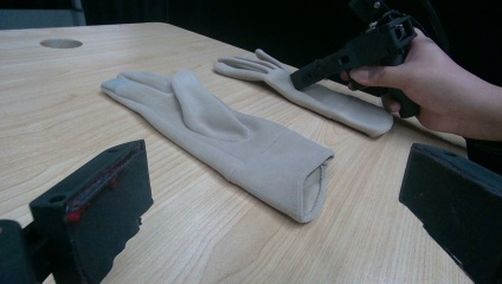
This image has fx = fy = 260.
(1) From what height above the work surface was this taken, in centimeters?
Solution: 13.0
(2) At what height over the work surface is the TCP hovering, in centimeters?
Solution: 6.2
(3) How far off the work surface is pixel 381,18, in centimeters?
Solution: 11.0
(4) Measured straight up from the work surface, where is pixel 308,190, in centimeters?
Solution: 0.0
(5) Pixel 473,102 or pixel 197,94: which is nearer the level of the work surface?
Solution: pixel 197,94
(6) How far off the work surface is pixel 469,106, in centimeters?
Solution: 5.4
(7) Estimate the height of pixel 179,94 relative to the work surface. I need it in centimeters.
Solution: 1.9
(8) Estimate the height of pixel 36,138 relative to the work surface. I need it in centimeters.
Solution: 0.0
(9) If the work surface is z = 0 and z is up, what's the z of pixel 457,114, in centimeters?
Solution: 4.3
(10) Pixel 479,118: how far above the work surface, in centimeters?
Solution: 4.6
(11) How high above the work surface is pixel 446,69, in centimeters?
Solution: 8.0
